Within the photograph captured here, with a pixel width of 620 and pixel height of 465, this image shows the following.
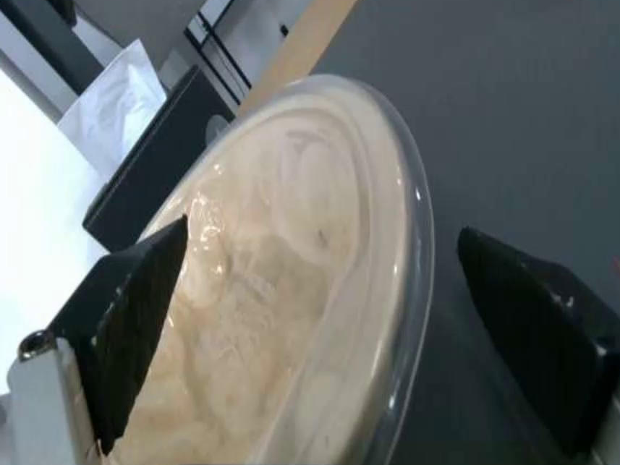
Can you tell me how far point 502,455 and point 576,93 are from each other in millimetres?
123

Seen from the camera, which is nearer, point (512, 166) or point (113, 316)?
point (113, 316)

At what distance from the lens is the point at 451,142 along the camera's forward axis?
195mm

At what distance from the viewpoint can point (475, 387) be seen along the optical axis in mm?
121

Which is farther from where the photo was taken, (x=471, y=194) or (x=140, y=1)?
(x=140, y=1)

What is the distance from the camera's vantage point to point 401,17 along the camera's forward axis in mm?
330

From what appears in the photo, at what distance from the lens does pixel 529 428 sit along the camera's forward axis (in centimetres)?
10.6

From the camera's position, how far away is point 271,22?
274.7 centimetres

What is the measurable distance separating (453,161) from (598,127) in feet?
0.193

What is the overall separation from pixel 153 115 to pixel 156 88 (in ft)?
0.090

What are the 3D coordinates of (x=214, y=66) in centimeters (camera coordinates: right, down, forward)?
(-67.8, -88.3, 245.2)

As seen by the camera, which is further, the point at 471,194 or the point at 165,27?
the point at 165,27

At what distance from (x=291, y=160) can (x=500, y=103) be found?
11.1 centimetres

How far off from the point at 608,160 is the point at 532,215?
0.028 meters

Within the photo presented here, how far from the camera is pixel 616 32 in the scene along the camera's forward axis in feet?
0.523

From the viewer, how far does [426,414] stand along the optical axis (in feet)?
0.420

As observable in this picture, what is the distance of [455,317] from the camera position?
14.0 centimetres

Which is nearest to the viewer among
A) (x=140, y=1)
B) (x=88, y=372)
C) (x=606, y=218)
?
(x=88, y=372)

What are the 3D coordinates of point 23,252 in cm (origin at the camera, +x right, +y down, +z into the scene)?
(-41.8, 2.1, 48.4)

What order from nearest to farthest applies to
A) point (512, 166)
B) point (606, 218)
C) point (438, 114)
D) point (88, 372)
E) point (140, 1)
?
point (88, 372), point (606, 218), point (512, 166), point (438, 114), point (140, 1)

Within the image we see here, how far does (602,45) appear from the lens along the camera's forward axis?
0.161 metres

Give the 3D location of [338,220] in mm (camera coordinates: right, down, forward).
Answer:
(11, -3, 141)

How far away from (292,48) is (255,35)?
2.360 m
